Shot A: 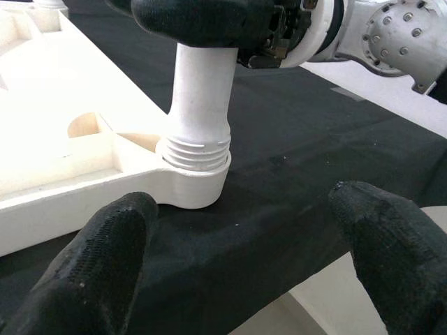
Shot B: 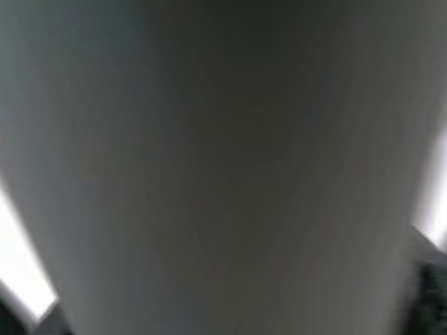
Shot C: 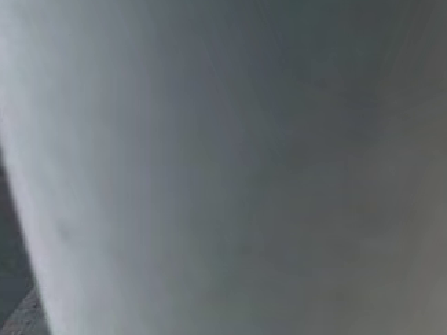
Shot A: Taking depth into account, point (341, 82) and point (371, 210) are 616 mm apart.
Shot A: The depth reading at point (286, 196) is 256 mm.
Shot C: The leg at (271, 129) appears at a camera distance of 46 mm.
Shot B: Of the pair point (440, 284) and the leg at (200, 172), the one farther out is point (440, 284).
